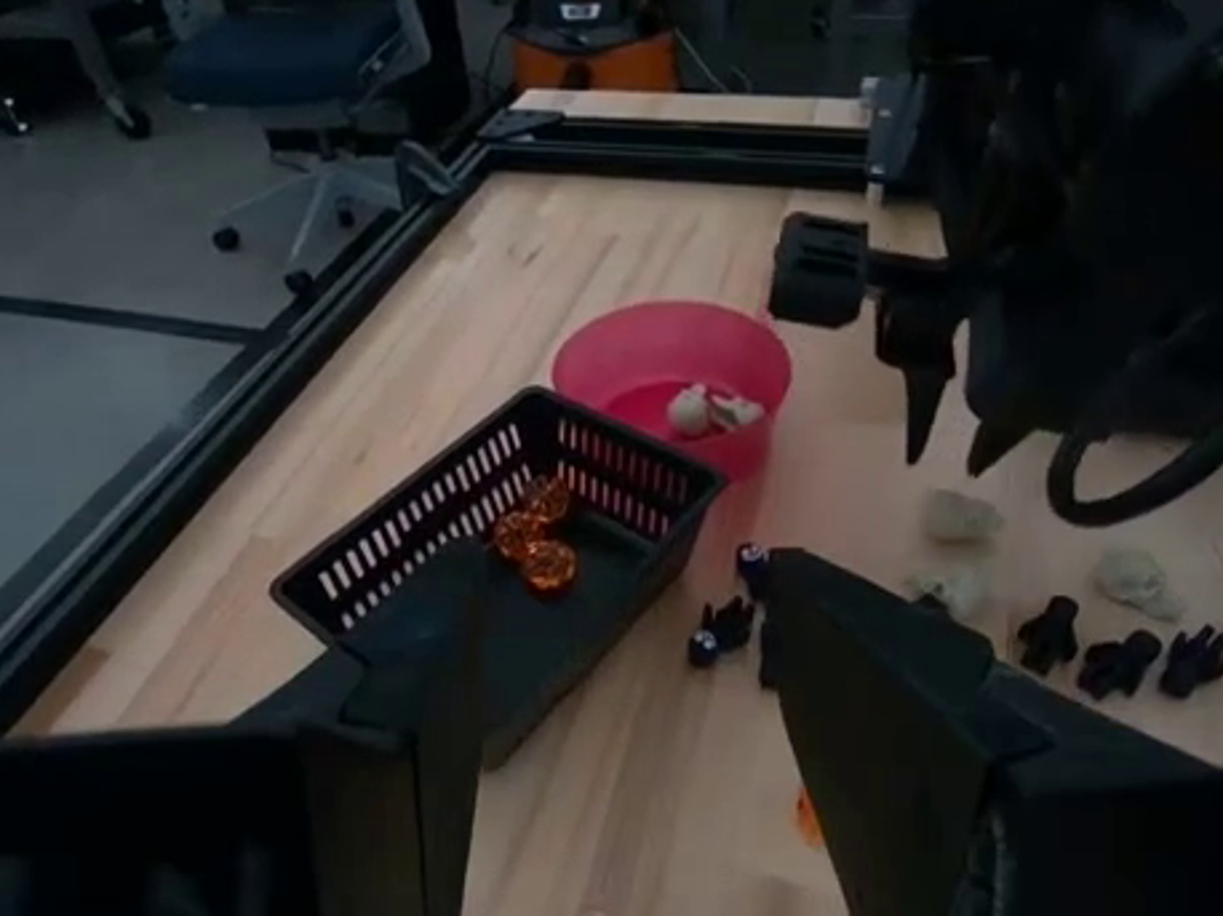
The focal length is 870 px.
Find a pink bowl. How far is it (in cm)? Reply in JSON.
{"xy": [658, 345], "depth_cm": 47.1}
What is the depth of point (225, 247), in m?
2.425
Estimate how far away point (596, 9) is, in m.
2.356
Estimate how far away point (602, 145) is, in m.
0.704
